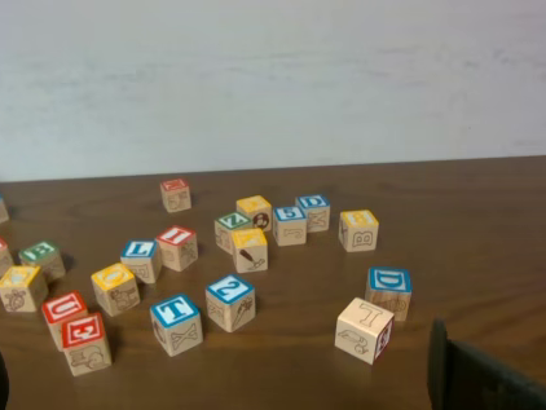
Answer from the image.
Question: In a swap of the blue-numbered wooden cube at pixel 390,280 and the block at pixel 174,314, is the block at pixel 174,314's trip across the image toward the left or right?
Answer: right

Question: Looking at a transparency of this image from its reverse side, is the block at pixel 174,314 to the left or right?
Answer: right

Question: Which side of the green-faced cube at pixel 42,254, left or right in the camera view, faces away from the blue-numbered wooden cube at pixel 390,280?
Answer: left

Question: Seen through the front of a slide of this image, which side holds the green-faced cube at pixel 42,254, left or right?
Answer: left

